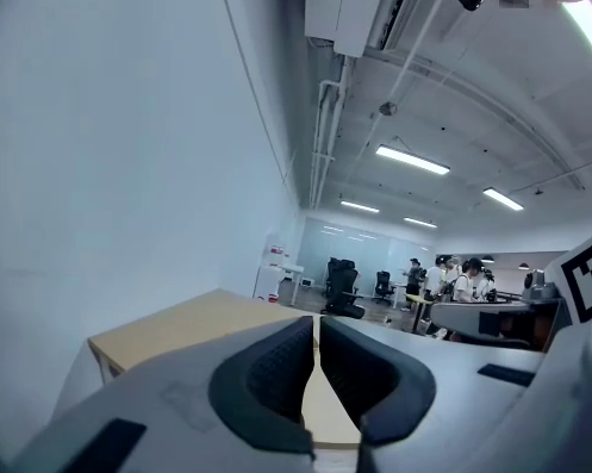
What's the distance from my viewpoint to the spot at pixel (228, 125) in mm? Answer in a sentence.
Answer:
The spot at pixel (228, 125) sits 855 mm from the camera.
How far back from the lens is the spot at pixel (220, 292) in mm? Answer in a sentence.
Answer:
The distance from the camera to the spot at pixel (220, 292) is 1193 mm.
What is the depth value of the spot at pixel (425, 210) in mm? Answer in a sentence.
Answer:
In this image, the depth of the spot at pixel (425, 210) is roughly 4502 mm.
